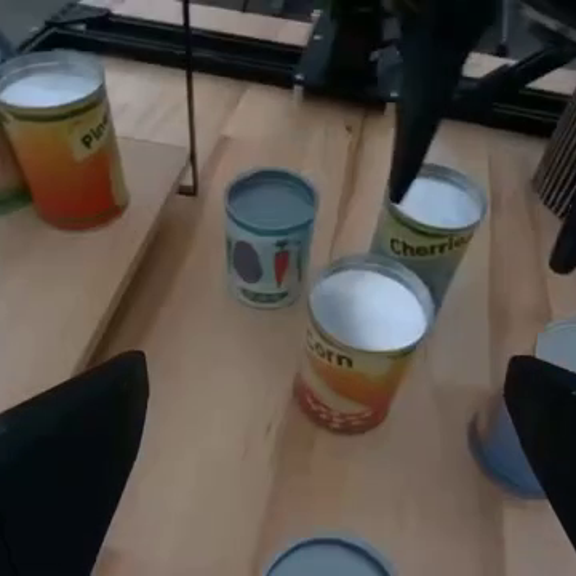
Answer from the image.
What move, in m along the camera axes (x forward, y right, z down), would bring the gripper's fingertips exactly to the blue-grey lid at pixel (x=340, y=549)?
(0.112, 0.011, 0.092)
